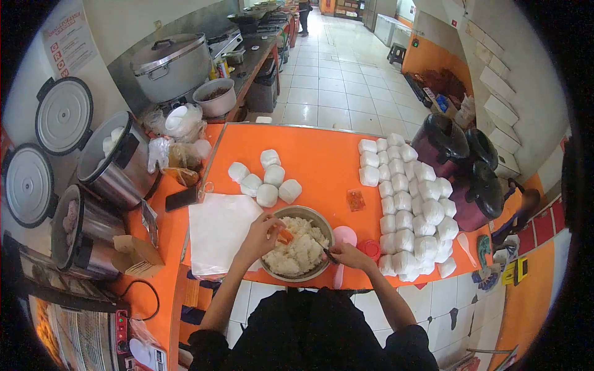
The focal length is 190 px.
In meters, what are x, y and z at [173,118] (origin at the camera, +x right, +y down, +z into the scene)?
(-0.483, -0.283, 0.677)

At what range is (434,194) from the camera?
0.50 m

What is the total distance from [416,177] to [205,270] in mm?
796

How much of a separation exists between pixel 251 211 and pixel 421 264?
2.021ft

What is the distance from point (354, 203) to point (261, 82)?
5.210 feet

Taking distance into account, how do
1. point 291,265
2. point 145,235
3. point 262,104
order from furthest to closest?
point 262,104 → point 145,235 → point 291,265

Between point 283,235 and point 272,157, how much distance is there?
335mm

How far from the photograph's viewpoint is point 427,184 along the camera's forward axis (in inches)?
20.27

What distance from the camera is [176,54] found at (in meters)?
0.67

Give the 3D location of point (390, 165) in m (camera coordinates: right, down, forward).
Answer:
(0.422, -0.075, 0.683)

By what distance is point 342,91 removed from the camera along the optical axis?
230.6 centimetres

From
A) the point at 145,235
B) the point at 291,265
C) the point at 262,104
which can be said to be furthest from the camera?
the point at 262,104

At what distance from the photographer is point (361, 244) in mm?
579

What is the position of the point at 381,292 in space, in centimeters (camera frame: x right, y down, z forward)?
(22.7, 25.9, 36.0)

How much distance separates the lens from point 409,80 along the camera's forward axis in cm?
251.7

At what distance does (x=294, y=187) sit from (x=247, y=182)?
0.17 meters

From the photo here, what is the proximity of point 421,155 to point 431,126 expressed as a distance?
136 mm

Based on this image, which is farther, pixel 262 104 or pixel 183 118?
pixel 262 104

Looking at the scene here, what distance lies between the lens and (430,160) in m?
0.59

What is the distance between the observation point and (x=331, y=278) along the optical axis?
0.53 metres

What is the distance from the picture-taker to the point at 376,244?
1.878 feet

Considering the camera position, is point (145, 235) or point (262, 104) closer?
point (145, 235)
